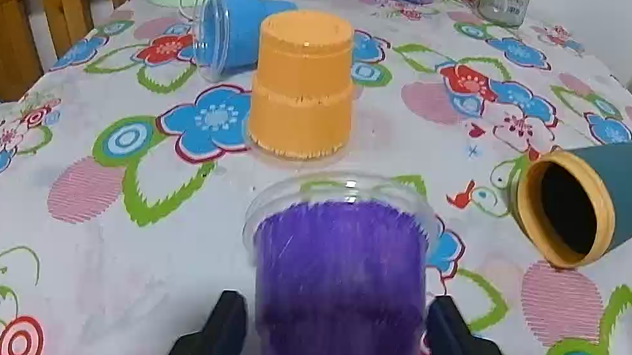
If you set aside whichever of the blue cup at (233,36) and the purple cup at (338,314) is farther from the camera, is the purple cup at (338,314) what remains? yes
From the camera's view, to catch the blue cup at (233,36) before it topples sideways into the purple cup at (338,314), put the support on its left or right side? right
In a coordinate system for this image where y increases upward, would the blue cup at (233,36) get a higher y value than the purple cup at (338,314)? yes
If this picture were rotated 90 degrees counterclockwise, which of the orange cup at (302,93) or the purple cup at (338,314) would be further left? the orange cup
